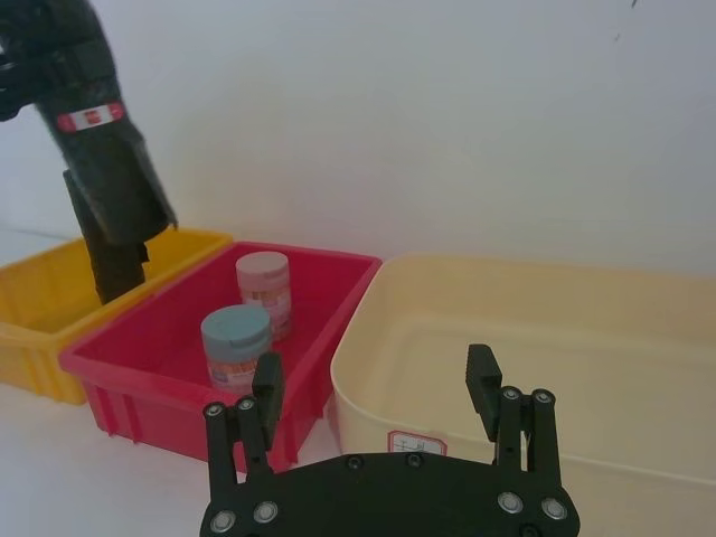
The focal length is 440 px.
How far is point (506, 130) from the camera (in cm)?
43.3
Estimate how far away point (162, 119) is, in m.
0.546
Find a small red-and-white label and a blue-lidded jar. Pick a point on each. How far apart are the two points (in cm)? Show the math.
Small red-and-white label: pixel (83, 120), depth ≈ 28.9 cm
Blue-lidded jar: pixel (237, 330), depth ≈ 31.2 cm
Difference in the image plane ≈ 17.2 cm
Depth difference = 31.2 - 28.9 = 2.3 cm
Total distance = sqrt(difference in the image plane^2 + depth difference^2) = sqrt(17.2^2 + 2.3^2) = 17.4 cm
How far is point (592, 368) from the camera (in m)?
0.401
